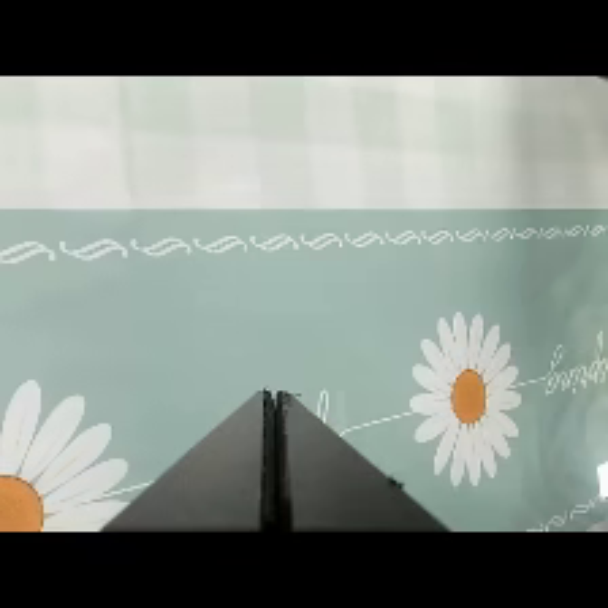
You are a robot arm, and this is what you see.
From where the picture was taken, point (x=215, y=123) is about 0.340 metres away.
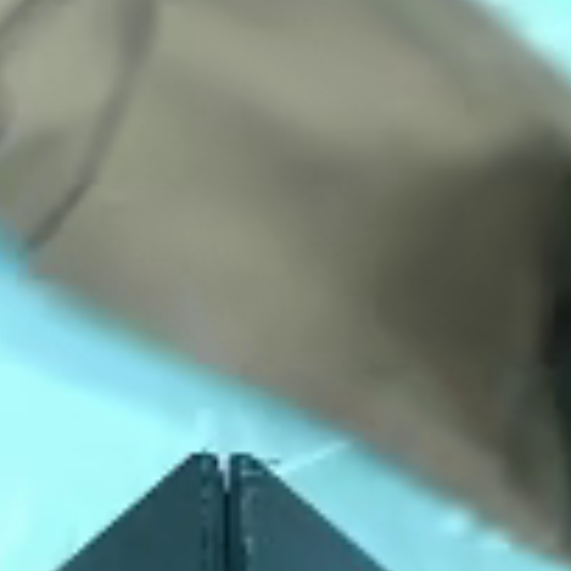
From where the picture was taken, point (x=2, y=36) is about 0.357 metres away.
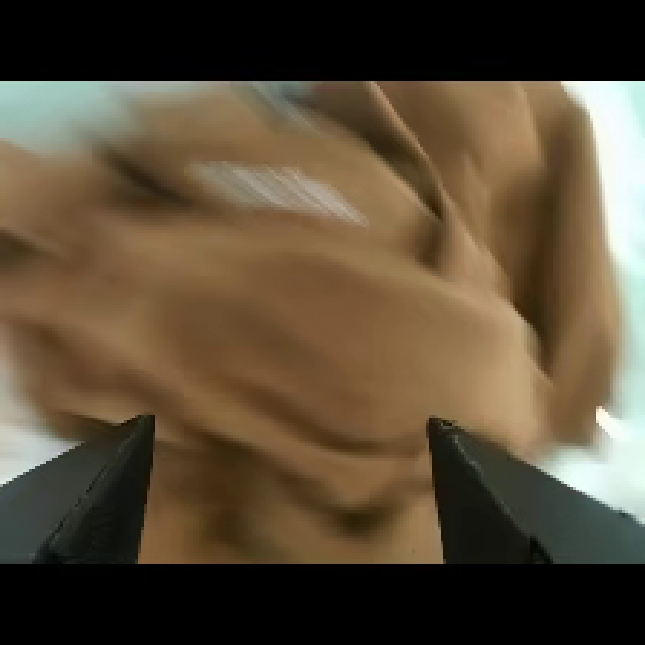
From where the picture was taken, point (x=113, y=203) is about 0.258 metres away.
